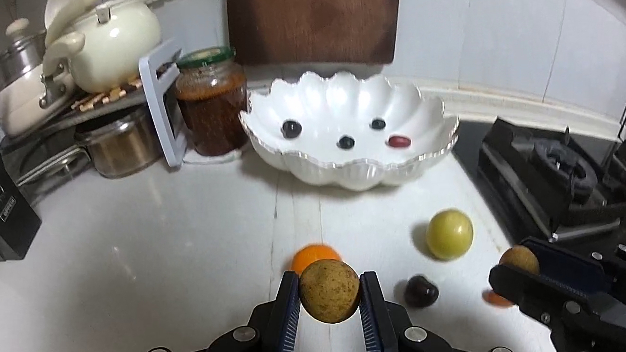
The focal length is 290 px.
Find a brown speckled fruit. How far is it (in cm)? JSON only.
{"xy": [330, 291], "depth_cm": 10.7}
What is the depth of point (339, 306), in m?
0.107
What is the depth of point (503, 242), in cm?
28.0
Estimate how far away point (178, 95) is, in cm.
32.1
